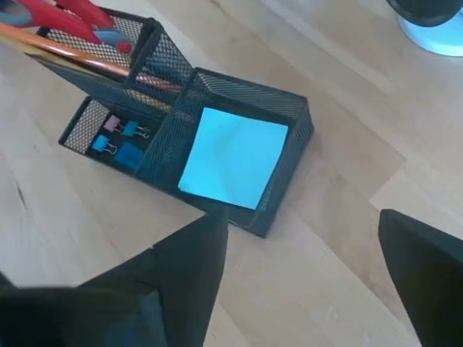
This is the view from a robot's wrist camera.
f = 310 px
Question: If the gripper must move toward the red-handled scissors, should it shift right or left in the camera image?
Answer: left

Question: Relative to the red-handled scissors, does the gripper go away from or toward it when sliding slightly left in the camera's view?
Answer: toward

